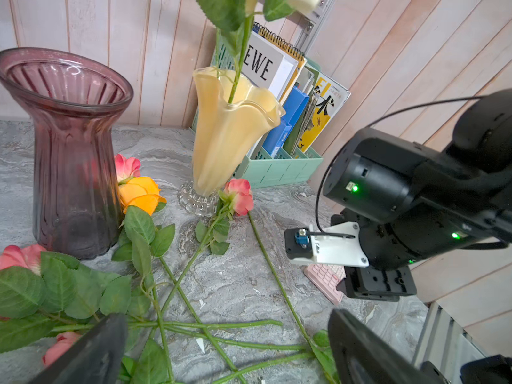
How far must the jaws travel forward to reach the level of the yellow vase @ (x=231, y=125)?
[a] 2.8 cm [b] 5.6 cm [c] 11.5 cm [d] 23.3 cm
d
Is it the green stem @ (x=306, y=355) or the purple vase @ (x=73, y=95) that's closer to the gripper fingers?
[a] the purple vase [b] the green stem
a
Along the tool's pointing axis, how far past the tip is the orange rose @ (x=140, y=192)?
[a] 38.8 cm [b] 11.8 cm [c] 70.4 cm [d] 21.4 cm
d
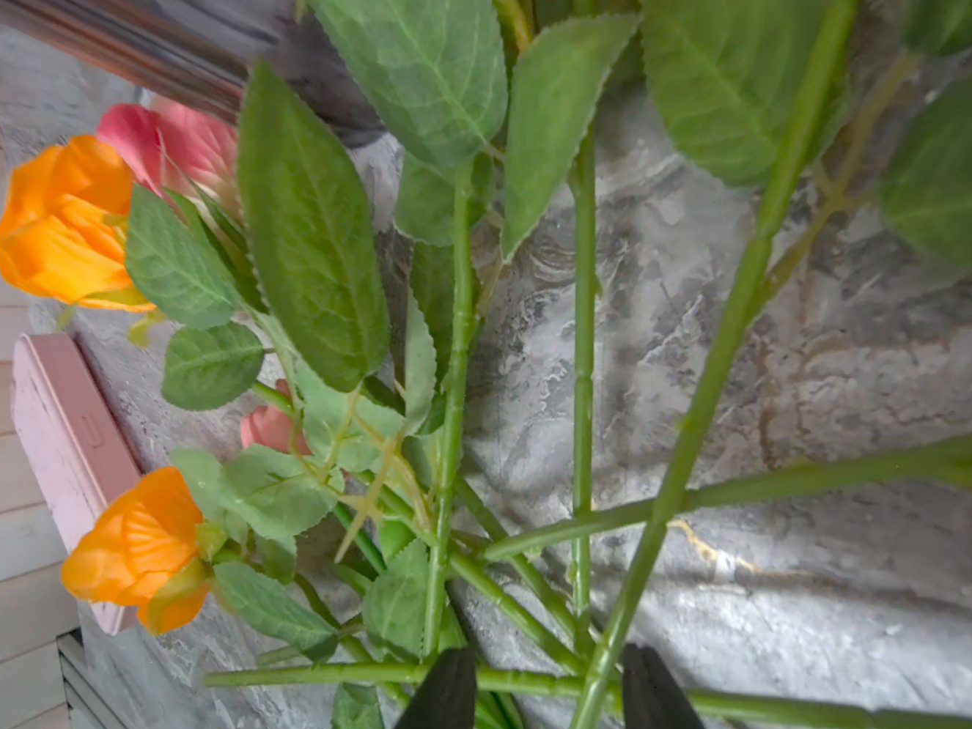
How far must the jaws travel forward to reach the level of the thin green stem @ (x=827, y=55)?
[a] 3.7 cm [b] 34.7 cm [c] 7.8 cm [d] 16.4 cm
a
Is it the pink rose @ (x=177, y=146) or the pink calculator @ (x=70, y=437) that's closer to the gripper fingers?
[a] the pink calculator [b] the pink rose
b
